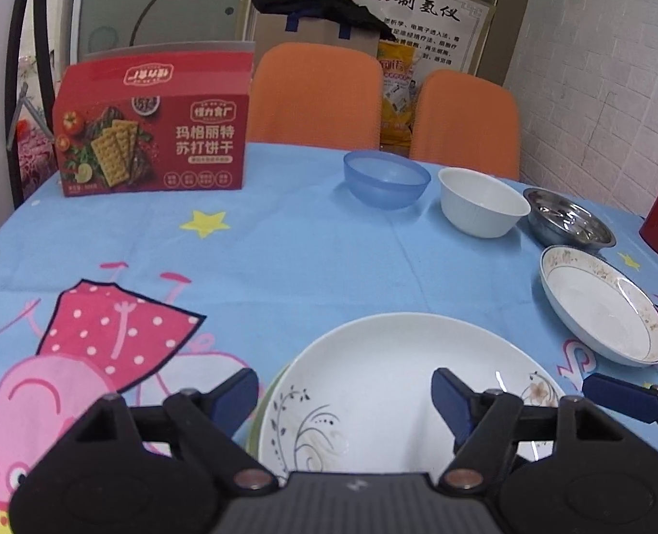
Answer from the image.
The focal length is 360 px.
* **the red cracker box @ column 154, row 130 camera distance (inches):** 12.8
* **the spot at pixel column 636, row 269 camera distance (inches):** 16.0
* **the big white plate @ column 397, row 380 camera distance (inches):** 7.5
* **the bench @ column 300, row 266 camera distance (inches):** 11.6
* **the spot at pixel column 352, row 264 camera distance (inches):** 12.1
